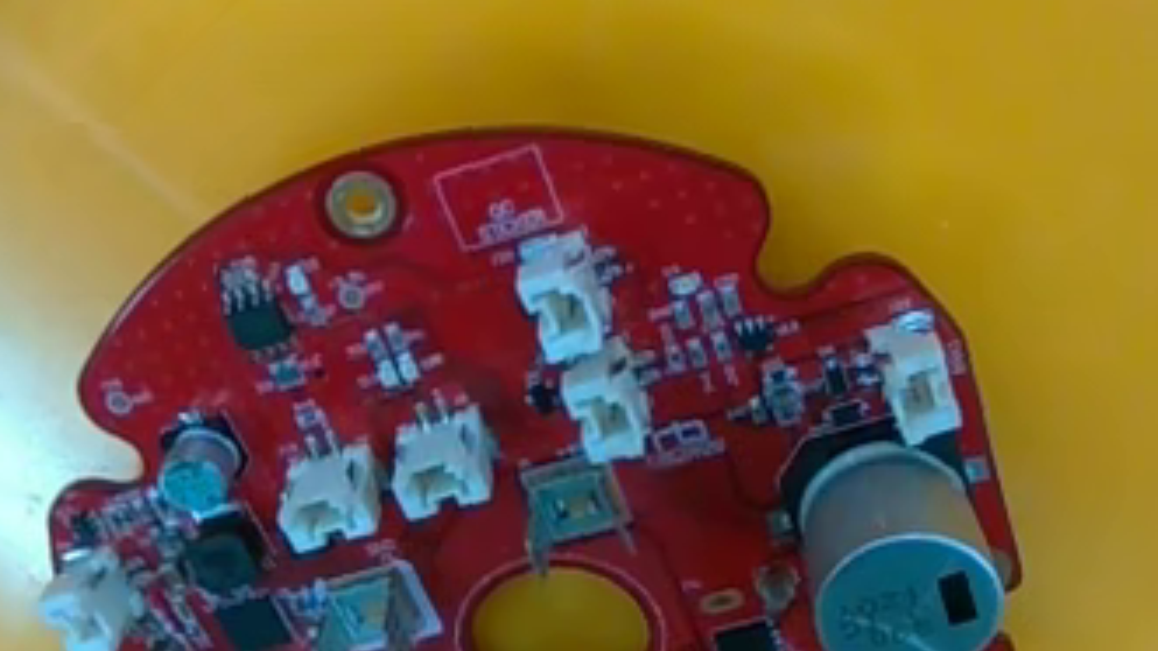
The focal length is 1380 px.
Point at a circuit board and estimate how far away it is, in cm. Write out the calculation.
Location: (341, 421)
Endpoints: (54, 511), (1005, 511)
Apparent size = 1005 - 54 = 951 px
Real size ~ 9.2 cm
Depth = focal length * real size / apparent size = 1380 * 9.2 / 951 = 13.4 cm
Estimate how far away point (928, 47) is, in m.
0.125
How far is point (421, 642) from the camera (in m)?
0.140
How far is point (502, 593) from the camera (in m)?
0.142
